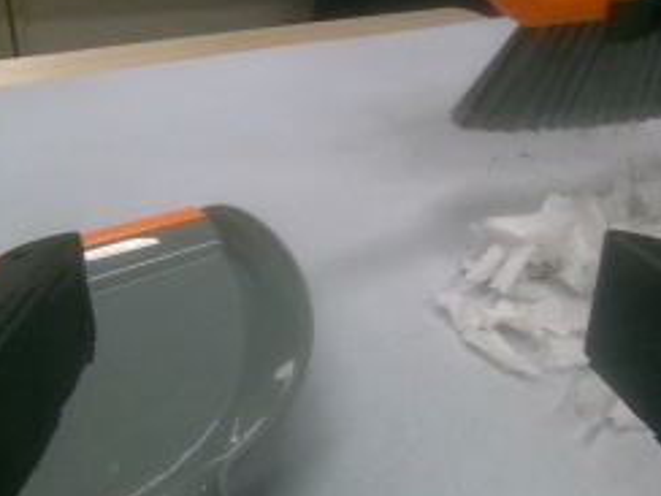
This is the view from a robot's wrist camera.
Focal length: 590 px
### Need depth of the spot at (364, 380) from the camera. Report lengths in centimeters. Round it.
Roughly 22 cm

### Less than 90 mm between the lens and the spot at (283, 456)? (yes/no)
No

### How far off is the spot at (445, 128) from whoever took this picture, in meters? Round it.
Roughly 0.41 m

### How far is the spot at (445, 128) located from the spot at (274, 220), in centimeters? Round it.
Roughly 17 cm

